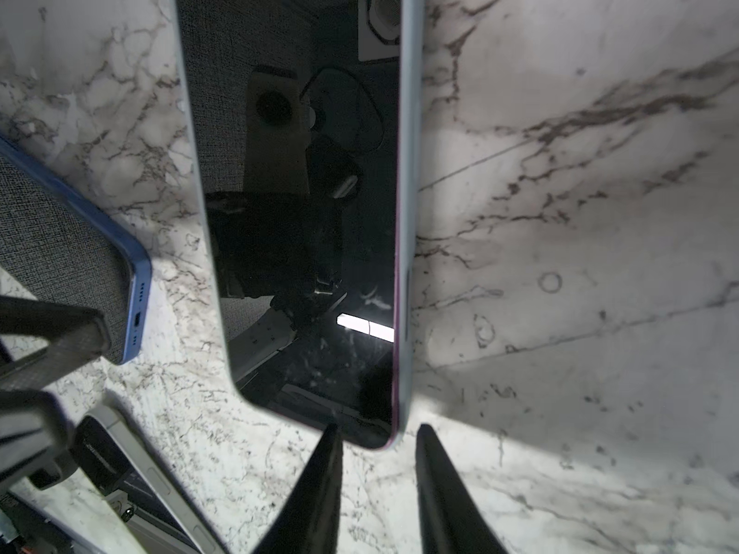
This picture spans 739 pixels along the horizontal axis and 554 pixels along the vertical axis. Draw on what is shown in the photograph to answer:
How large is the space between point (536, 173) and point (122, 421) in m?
0.24

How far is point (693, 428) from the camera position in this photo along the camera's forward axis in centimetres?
7.7

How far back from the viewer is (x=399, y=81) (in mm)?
72

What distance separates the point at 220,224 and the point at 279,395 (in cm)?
6.2

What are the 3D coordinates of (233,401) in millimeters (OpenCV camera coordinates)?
(-63, 54, 148)

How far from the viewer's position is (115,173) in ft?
0.44

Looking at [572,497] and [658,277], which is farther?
[572,497]

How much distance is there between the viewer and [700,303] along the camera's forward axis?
6.9 centimetres

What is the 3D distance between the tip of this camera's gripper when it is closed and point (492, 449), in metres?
0.04

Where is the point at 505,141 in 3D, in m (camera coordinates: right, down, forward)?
(0.034, -0.031, 0.075)

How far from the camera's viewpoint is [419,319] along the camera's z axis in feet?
0.32

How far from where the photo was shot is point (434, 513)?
0.226 feet

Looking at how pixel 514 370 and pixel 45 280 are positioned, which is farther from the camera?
pixel 45 280

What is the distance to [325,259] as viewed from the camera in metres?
0.09

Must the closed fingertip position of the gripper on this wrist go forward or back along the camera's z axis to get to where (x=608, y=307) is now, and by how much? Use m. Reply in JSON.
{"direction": "back", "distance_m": 0.020}

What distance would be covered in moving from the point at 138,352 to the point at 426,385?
0.15m

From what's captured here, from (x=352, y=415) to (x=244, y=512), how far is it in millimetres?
116

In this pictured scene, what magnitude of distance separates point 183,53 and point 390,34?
0.06 metres

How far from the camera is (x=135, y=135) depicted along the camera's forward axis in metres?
0.12

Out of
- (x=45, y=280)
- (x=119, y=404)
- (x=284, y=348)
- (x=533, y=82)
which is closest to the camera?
(x=533, y=82)

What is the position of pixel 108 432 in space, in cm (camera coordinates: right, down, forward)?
(-14.6, 8.1, 18.1)

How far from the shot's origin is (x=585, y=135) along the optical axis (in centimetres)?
6.8

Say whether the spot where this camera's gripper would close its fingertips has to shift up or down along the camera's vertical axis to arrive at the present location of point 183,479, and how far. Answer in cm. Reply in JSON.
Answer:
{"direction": "down", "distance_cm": 6.3}

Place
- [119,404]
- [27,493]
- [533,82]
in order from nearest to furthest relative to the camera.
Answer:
[533,82], [119,404], [27,493]

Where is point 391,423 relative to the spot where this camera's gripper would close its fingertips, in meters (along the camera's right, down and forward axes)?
(0.005, -0.004, 0.004)

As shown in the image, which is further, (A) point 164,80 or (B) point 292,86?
(A) point 164,80

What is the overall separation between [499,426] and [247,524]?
0.15 meters
